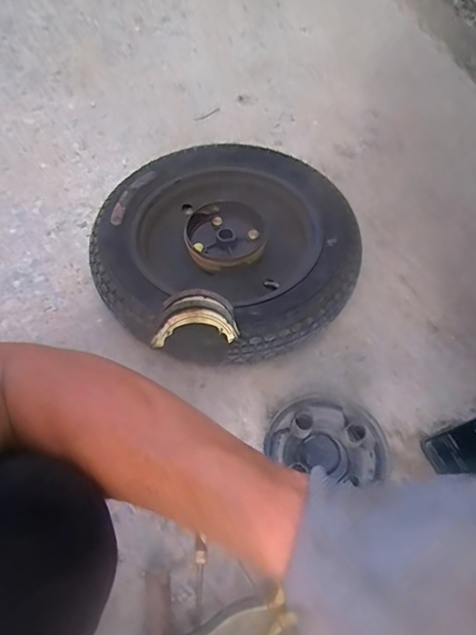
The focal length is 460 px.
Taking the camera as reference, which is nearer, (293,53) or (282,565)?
(282,565)

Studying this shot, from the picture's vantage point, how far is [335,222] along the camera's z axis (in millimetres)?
775

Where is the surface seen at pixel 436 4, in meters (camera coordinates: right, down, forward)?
(0.598, -0.943, 1.404)

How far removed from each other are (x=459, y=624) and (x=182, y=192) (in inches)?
30.49

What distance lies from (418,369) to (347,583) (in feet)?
1.86

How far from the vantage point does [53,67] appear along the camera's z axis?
1261 millimetres

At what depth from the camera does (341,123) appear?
1032 mm

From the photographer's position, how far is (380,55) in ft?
3.90

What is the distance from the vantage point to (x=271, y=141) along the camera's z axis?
3.367 feet

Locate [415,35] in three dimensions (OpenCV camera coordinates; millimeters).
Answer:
(489, -779, 1285)

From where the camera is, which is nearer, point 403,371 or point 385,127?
point 403,371

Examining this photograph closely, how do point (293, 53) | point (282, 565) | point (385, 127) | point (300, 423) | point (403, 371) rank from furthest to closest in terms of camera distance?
1. point (293, 53)
2. point (385, 127)
3. point (403, 371)
4. point (300, 423)
5. point (282, 565)

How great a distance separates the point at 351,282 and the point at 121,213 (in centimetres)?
39.3

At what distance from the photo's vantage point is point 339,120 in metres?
1.04

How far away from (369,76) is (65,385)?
1134 mm

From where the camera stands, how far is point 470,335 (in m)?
0.73

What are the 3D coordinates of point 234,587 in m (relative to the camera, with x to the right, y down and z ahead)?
(-0.004, 0.325, 0.560)

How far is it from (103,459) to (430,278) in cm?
70.2

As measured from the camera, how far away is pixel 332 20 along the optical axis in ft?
4.29

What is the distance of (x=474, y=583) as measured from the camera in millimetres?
172

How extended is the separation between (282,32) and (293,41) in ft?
0.15

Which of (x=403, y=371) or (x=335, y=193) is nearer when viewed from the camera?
(x=403, y=371)

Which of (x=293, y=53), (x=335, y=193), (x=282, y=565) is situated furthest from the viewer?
(x=293, y=53)
